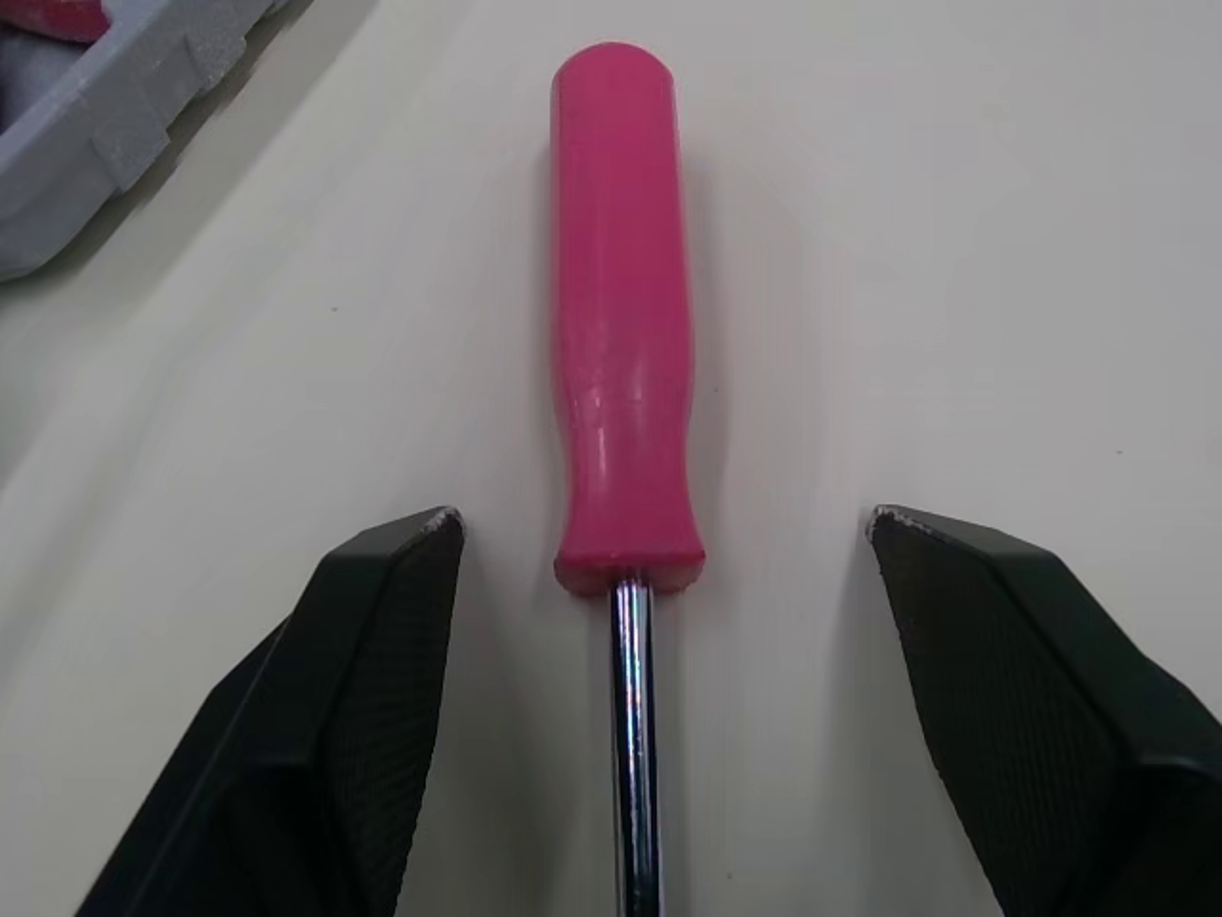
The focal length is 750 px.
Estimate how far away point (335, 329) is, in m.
0.112
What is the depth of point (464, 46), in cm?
14.0
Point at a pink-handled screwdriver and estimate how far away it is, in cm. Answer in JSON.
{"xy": [621, 329], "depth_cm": 9.6}
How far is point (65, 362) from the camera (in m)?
0.108
